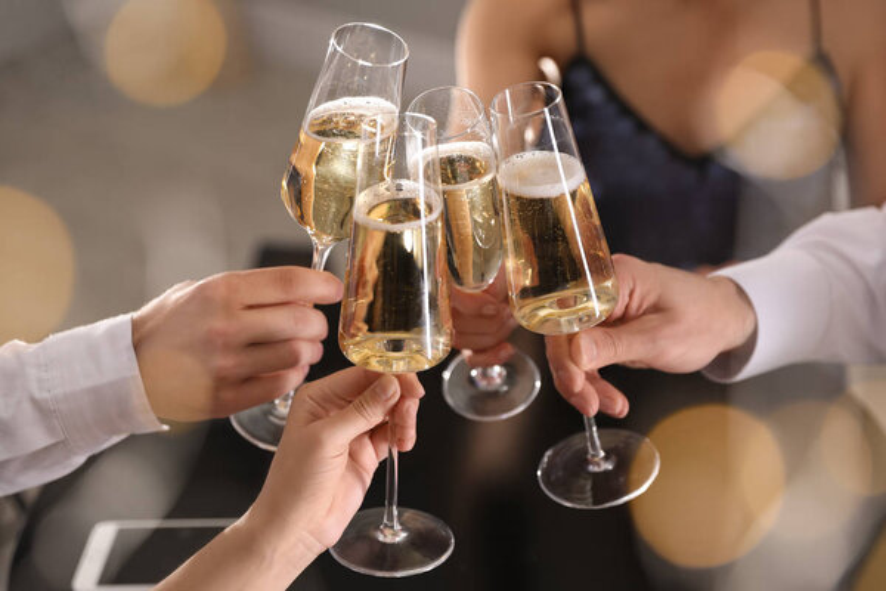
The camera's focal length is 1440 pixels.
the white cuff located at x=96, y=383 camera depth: 82.9 centimetres
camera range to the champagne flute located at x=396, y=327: 70.1 centimetres
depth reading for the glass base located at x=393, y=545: 76.5 centimetres
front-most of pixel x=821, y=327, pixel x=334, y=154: pixel x=334, y=154
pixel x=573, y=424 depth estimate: 85.4 centimetres
